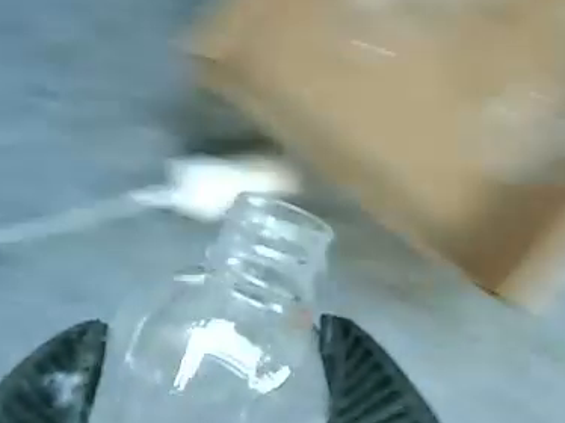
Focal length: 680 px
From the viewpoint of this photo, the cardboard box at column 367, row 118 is 27.3 centimetres away.
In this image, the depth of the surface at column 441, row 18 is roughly 27.2 centimetres.
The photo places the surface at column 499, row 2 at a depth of 27.3 centimetres.
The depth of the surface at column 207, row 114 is 27.0 centimetres.
